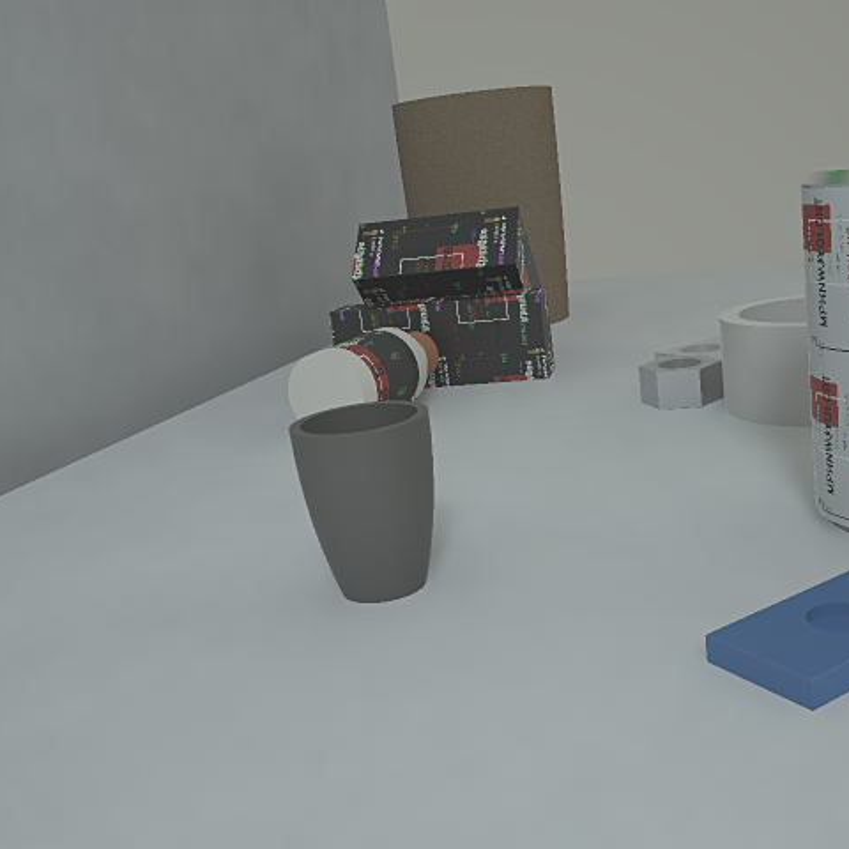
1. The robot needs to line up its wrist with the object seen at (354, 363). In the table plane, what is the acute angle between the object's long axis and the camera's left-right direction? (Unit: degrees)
62°
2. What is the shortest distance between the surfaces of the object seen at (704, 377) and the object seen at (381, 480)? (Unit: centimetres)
21.6 cm
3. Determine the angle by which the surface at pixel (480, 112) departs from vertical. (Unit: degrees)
0°
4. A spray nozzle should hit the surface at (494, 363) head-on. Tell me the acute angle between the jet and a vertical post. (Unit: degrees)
90°
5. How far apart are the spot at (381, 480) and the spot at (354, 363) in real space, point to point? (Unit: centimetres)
24.4 cm
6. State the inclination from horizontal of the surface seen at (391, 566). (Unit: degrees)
77°
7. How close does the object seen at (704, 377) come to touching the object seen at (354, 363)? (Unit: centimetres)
13.2 cm
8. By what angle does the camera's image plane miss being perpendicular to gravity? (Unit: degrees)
77°
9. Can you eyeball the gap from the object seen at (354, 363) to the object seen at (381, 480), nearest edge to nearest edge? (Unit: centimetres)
19.1 cm
